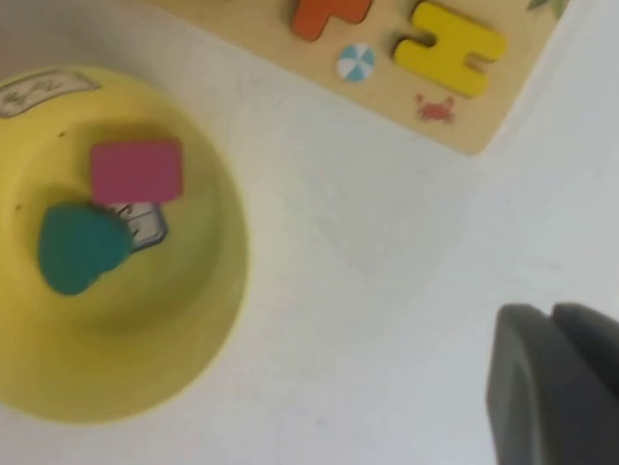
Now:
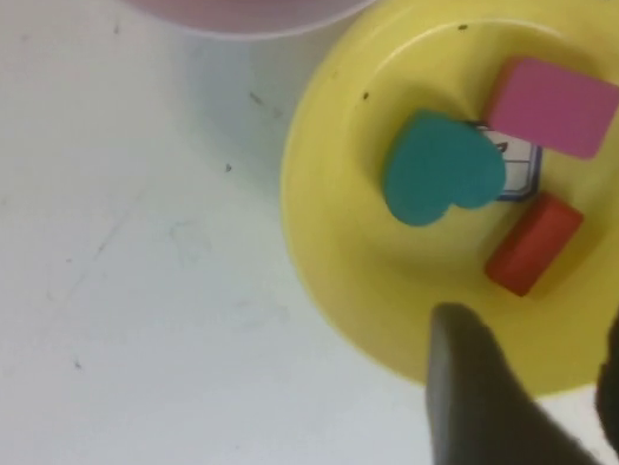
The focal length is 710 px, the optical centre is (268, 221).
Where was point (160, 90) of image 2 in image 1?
out of view
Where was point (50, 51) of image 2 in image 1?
out of view
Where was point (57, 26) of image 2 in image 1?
out of view
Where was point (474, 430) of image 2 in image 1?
on the gripper
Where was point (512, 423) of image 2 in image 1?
on the gripper
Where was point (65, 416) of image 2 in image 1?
out of view
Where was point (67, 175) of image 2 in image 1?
out of view
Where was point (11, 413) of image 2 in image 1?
out of view
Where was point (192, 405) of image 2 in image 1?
out of view
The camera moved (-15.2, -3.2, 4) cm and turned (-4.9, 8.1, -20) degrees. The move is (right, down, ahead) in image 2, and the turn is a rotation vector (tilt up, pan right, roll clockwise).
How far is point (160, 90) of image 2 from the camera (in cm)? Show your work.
In image 1: out of view, so can't triangulate
Estimated depth ~ 23.5 cm
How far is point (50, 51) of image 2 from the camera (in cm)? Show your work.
In image 1: out of view, so can't triangulate
Estimated depth ~ 23.3 cm
